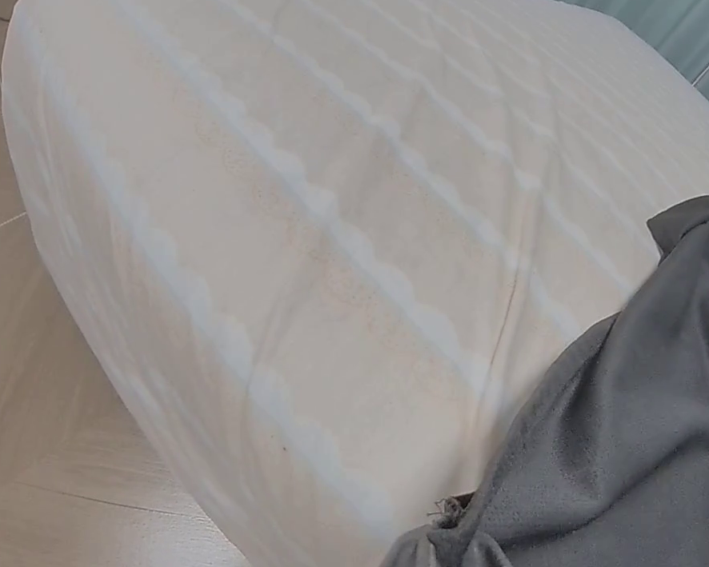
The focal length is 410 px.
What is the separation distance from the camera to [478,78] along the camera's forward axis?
0.350 metres

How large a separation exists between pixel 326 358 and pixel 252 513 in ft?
0.368

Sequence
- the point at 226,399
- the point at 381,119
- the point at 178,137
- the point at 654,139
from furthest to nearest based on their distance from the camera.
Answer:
the point at 654,139, the point at 381,119, the point at 178,137, the point at 226,399

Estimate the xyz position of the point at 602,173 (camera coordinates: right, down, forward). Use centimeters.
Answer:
(21.9, -10.5, 32.6)

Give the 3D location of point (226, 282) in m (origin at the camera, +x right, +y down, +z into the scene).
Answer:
(-0.057, -0.001, 0.184)

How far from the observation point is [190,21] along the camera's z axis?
0.927ft

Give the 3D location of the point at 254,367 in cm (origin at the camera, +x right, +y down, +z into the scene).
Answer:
(-4.2, 3.4, 17.1)

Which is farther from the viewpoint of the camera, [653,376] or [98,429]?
[98,429]

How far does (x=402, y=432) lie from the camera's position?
0.160 m

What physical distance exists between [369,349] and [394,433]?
0.123ft

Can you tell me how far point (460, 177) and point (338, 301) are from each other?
12.6cm

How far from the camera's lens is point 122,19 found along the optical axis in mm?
270

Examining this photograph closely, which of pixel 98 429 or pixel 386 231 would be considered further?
pixel 98 429

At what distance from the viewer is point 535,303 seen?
0.698 feet

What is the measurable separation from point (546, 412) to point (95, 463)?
52.3 centimetres

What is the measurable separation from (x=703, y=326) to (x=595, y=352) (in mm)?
136

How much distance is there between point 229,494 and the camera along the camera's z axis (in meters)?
0.232

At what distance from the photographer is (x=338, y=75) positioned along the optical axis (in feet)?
0.935

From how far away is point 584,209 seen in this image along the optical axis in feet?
0.927

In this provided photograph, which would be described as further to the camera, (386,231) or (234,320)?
(386,231)

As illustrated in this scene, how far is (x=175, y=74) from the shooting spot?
24.5cm

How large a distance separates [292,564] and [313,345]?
133 mm

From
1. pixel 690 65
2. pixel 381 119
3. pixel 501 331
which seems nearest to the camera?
pixel 501 331
